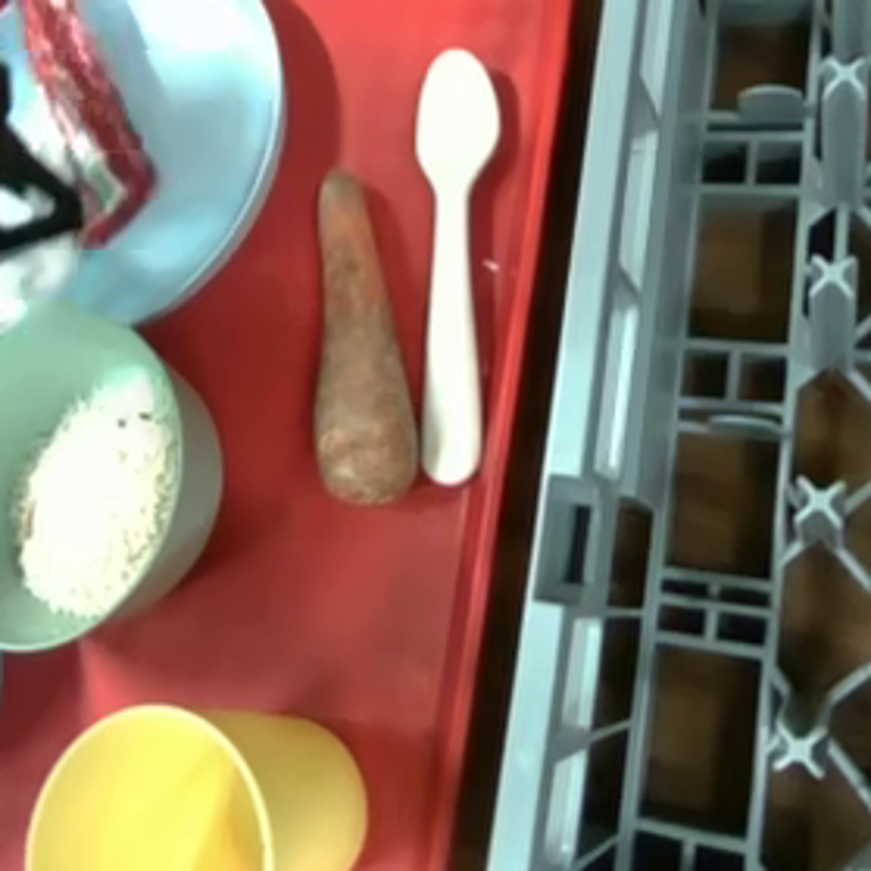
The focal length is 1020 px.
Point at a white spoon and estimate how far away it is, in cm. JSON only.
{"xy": [460, 104], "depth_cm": 37.9}
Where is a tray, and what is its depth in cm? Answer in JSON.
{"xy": [323, 622], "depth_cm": 35.4}
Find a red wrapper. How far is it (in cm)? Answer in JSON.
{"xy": [107, 145], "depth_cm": 40.1}
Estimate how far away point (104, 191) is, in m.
0.401
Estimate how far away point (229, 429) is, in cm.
38.7
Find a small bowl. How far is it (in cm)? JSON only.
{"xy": [63, 354], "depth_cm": 38.7}
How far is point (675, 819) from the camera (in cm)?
29.5
